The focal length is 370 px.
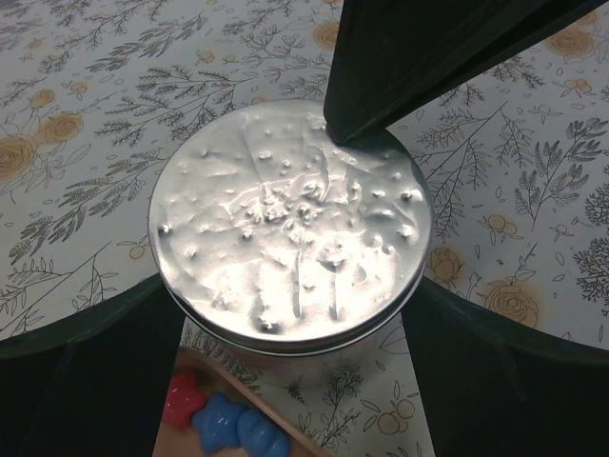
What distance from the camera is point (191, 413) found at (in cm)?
16.6

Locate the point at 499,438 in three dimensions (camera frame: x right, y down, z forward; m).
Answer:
(0.042, 0.043, 0.076)

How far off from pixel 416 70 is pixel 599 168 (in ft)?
0.699

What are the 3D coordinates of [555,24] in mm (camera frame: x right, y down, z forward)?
(69, -55, 98)

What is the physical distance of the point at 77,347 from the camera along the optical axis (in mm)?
74

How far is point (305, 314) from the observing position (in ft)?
0.308

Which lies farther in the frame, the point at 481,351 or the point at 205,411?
the point at 205,411

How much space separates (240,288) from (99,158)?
200 millimetres

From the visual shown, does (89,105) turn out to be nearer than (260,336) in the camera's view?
No

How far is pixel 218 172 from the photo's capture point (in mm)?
116

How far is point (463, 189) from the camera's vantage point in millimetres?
228

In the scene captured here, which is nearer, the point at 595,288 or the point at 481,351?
the point at 481,351

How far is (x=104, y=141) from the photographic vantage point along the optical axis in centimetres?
25.4

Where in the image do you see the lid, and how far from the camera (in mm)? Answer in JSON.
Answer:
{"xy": [290, 251], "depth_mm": 103}

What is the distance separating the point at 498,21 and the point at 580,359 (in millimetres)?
67

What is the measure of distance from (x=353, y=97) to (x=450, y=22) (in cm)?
3.2

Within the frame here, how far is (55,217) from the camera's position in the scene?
226 millimetres

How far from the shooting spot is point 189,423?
0.168m
